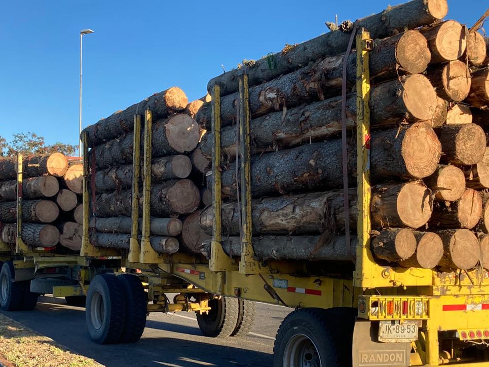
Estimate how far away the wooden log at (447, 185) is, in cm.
509.0
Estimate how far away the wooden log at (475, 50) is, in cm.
533.6
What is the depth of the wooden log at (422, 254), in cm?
496.1
